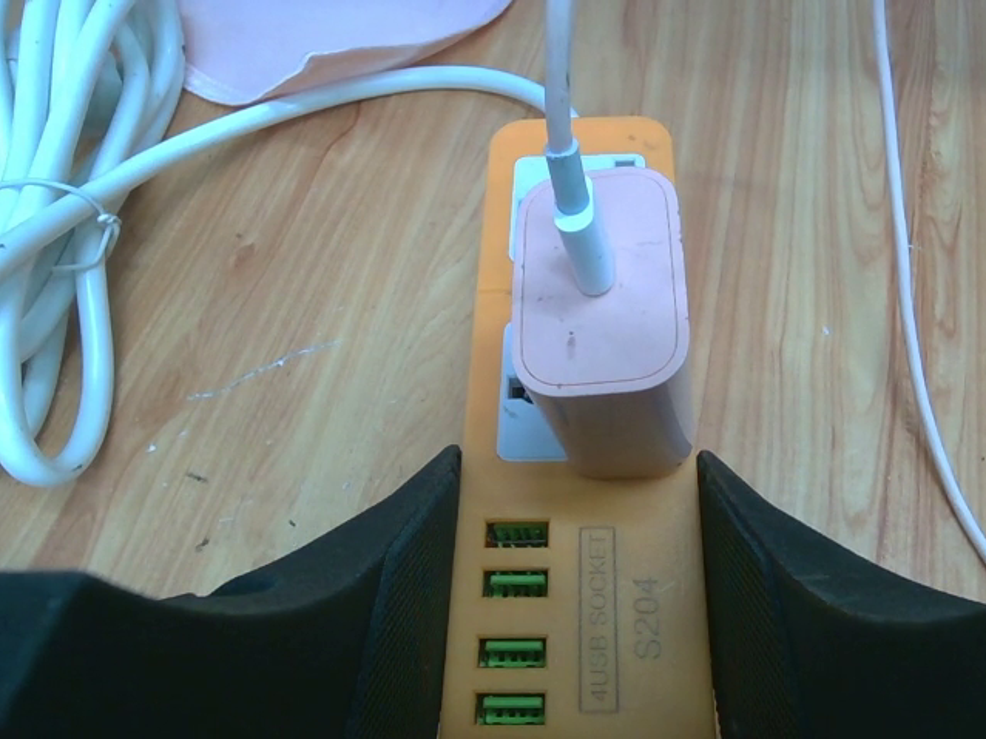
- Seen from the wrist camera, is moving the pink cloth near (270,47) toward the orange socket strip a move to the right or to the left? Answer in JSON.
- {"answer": "right"}
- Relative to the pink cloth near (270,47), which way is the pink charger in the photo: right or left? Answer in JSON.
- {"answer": "right"}
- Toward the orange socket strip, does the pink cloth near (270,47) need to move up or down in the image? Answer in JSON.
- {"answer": "down"}
